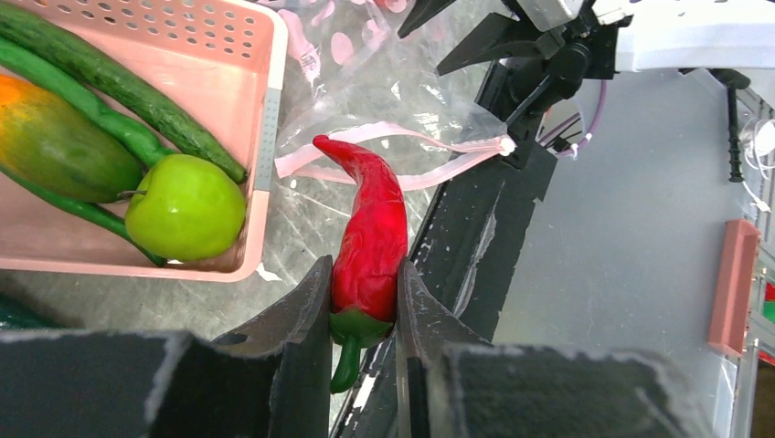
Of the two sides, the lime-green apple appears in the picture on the left.
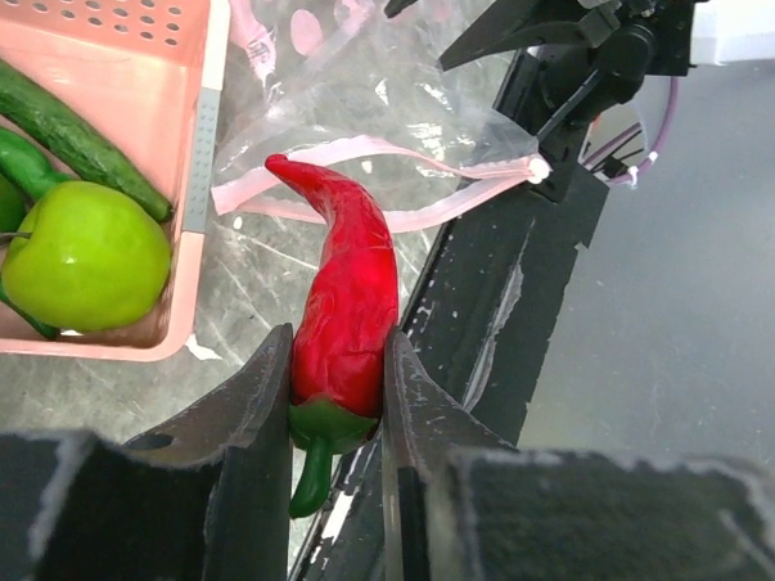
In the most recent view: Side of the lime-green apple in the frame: left.
